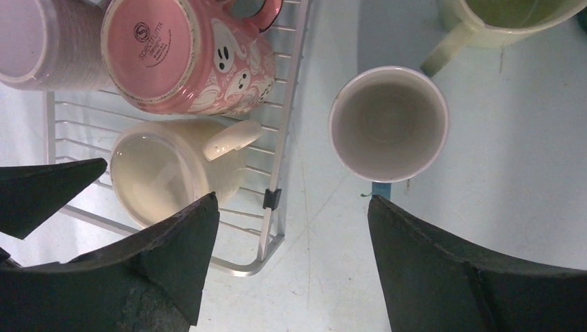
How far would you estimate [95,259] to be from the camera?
0.073 metres

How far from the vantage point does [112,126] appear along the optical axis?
41.1cm

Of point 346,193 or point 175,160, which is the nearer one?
point 175,160

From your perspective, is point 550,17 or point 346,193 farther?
point 346,193

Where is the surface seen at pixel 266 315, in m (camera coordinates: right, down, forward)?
(-0.040, 0.202, 0.401)

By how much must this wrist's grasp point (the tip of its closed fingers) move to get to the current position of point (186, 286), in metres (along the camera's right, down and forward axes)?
(-0.037, 0.025, -0.046)

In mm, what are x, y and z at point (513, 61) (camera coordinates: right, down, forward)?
(195, -94, 265)

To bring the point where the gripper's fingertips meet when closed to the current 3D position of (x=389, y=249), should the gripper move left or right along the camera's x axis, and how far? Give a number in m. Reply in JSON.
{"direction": "right", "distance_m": 0.038}

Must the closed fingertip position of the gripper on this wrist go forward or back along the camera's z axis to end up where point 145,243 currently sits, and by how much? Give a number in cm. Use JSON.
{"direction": "back", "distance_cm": 6.4}

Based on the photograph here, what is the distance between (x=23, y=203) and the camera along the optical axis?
0.204 meters

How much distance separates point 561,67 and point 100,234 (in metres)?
0.604

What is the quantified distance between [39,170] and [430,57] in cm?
29.0

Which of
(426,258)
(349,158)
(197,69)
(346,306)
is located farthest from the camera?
(346,306)

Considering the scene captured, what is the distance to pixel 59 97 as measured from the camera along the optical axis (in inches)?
16.90

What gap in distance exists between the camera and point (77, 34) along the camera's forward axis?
10.44 inches

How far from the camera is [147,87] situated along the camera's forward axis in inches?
7.55

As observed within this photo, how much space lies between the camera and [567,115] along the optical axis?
0.262 meters

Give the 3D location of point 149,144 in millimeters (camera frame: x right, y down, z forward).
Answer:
(-118, -18, 239)

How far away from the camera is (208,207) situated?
0.129 meters

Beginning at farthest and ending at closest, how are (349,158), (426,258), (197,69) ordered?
(349,158) → (197,69) → (426,258)

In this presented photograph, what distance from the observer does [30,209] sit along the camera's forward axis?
21.1 centimetres

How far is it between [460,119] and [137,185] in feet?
0.994

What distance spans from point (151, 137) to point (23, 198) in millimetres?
91

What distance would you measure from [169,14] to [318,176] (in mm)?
216

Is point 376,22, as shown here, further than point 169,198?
Yes

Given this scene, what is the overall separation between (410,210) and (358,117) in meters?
0.118

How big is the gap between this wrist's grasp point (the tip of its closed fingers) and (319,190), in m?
0.196
